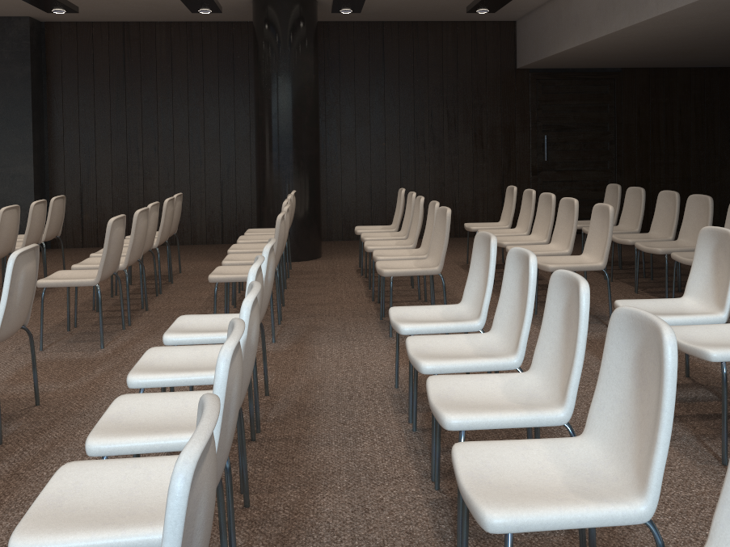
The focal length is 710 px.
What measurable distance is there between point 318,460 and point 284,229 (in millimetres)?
2271

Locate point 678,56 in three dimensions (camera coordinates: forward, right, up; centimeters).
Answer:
(880, 405, 278)

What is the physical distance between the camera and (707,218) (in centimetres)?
598

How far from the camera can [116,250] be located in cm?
512

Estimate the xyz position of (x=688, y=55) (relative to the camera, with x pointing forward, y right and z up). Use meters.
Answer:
(8.73, 4.15, 2.77)

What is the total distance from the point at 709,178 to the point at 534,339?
7019 mm

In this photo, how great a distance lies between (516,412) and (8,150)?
887 cm

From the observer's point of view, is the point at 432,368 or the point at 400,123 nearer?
the point at 432,368

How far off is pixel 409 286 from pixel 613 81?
5.44 m

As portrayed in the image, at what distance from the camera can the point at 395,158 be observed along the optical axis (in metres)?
10.1

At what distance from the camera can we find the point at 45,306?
20.9ft

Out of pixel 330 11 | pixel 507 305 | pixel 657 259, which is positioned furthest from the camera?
pixel 330 11

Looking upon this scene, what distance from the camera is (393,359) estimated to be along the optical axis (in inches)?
184

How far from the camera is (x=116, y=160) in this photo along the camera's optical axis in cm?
982

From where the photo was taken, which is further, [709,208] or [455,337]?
[709,208]

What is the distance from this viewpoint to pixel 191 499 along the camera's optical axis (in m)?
1.23

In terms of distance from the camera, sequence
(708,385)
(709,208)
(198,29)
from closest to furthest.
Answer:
(708,385)
(709,208)
(198,29)

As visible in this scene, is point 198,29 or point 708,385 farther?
point 198,29

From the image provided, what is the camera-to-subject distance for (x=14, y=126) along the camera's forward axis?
9.26 m

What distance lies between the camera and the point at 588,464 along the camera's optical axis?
6.97 feet

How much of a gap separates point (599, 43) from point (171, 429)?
6.75m

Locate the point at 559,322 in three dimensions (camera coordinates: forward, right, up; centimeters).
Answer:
(273, 74, -18)

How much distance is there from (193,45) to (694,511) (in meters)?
8.73
